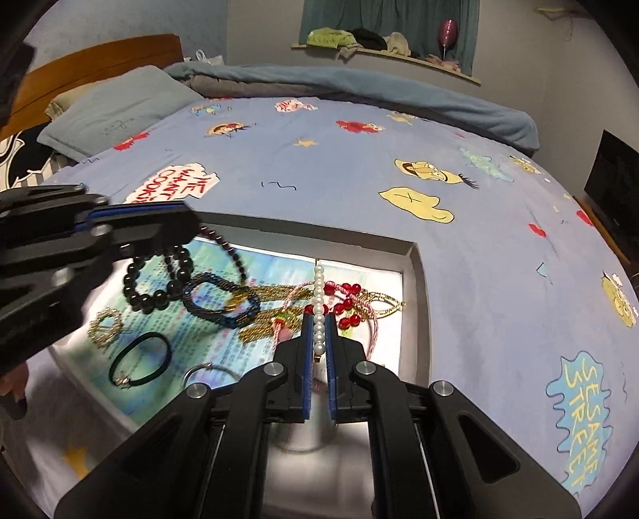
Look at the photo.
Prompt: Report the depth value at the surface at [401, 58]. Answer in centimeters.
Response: 139.0 centimetres

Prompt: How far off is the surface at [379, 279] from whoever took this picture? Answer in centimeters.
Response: 19.6 centimetres

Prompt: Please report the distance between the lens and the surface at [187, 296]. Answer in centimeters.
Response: 18.5 centimetres

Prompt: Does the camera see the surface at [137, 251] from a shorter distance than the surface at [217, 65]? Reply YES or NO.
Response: YES

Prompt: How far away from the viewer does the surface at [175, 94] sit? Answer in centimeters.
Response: 75.9 centimetres

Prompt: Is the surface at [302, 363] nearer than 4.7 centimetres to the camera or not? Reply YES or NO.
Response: NO

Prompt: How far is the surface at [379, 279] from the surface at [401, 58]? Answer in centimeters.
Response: 214.4 centimetres

